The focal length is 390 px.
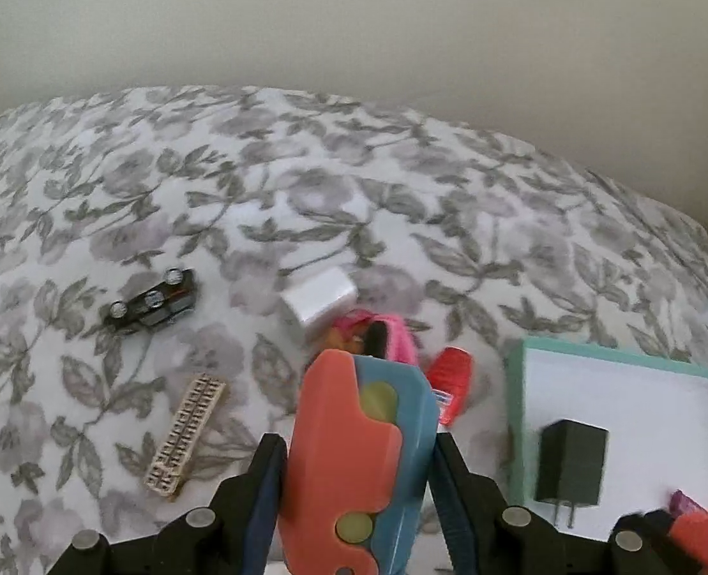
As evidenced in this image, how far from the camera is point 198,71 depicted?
477mm

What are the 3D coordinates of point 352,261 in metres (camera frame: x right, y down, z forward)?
(-0.001, -0.020, 0.302)

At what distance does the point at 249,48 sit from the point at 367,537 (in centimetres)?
55.4

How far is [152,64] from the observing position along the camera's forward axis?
471 millimetres

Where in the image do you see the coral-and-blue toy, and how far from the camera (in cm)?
[355, 466], 9.6 cm

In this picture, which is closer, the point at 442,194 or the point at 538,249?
the point at 538,249

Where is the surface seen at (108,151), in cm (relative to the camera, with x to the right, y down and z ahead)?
(-28.4, -17.1, 37.9)

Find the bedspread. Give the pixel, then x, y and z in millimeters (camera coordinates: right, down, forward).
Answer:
(112, 212), at (-228, -79, 320)

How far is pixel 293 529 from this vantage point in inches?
3.68

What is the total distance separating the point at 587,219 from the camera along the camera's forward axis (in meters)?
0.373

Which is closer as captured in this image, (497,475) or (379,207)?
(497,475)

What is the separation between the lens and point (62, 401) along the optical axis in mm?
214

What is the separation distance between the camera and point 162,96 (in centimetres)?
45.4

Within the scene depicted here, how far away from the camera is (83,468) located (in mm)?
191

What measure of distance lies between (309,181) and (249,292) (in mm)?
121

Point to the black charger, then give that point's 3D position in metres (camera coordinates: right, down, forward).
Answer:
[571,466], at (0.133, 0.104, 0.192)

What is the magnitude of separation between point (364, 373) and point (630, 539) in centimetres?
8.1

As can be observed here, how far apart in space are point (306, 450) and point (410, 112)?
44.3cm

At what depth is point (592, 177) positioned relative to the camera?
0.427 meters

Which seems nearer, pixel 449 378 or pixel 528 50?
pixel 449 378
